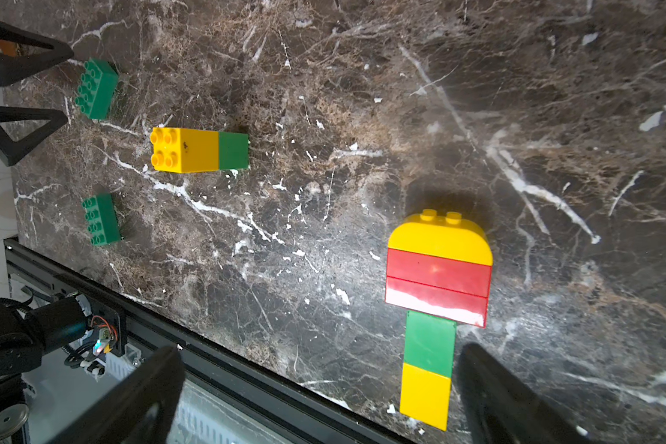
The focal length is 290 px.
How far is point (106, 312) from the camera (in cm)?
42.2
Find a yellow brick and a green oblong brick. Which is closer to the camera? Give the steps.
Yellow brick: pixel (425, 387), depth ≈ 20.2 cm
Green oblong brick: pixel (234, 159), depth ≈ 26.8 cm
Compare the depths: 20.2 < 26.8
Closer to the camera: yellow brick
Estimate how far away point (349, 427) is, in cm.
27.0
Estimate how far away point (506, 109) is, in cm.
18.8
